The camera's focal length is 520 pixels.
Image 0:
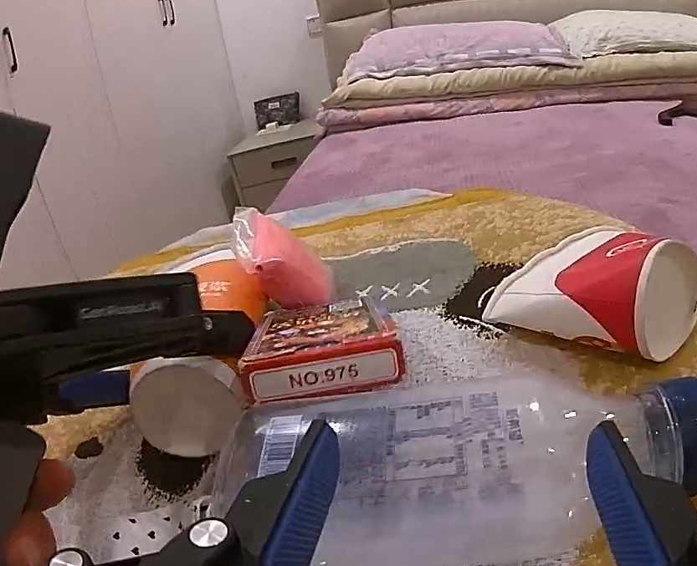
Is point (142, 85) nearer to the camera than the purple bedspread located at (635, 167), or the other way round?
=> the purple bedspread located at (635, 167)
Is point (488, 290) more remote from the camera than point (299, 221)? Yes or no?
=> no
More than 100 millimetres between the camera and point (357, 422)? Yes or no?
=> yes
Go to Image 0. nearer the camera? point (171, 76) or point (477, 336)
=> point (477, 336)
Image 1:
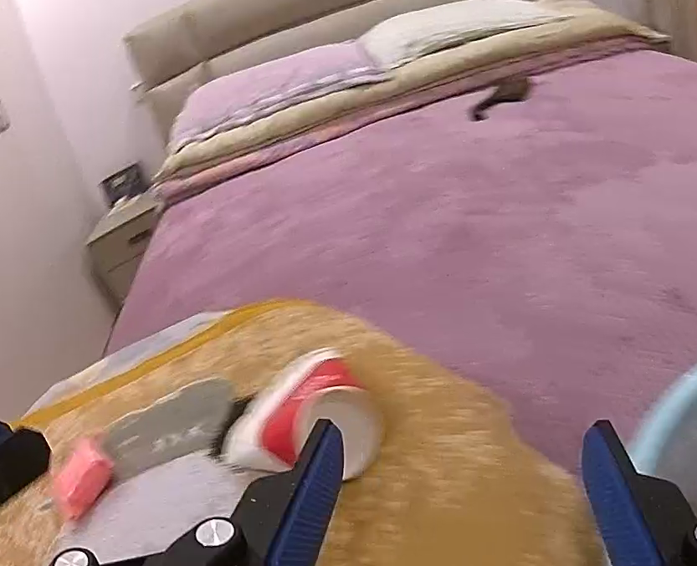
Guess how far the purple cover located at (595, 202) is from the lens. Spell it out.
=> seven hundred forty millimetres
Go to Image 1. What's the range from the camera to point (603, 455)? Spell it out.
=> ninety-five millimetres
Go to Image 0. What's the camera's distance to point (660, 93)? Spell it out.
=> one thousand two hundred forty-seven millimetres
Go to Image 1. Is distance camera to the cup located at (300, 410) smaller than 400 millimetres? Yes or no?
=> yes
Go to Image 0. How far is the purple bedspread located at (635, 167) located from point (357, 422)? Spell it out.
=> nine hundred two millimetres
